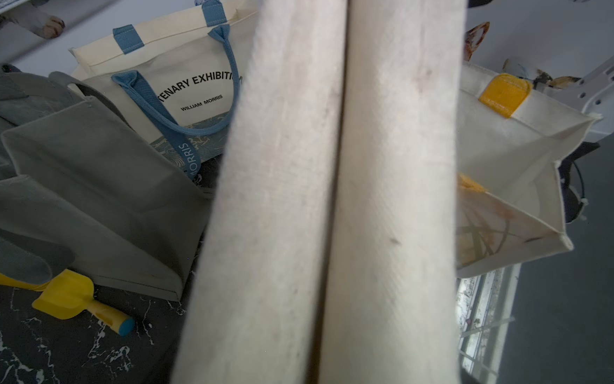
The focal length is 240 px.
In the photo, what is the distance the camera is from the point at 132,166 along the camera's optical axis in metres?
0.29

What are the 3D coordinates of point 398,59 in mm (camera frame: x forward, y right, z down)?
(63, 24, -33)

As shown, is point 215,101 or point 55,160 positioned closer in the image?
point 55,160

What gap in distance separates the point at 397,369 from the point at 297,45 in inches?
2.96

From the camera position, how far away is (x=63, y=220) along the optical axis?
24.0 centimetres

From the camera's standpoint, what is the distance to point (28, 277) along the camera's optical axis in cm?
25.2

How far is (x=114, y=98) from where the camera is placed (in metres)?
0.35

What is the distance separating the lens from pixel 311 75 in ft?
0.21

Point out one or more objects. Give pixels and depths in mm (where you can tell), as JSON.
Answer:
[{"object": "bag", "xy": [508, 159]}, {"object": "yellow scoop", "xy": [78, 300], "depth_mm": 406}]

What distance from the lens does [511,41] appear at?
0.56 metres

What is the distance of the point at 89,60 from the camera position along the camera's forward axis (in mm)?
378

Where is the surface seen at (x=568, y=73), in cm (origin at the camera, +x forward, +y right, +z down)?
(54.7, 59.4, -25.3)

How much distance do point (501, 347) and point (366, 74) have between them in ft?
1.48

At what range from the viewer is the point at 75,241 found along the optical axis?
0.862 feet

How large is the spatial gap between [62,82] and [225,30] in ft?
0.73

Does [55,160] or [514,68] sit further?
[514,68]

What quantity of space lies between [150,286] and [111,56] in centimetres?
38.4

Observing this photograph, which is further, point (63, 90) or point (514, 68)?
point (514, 68)
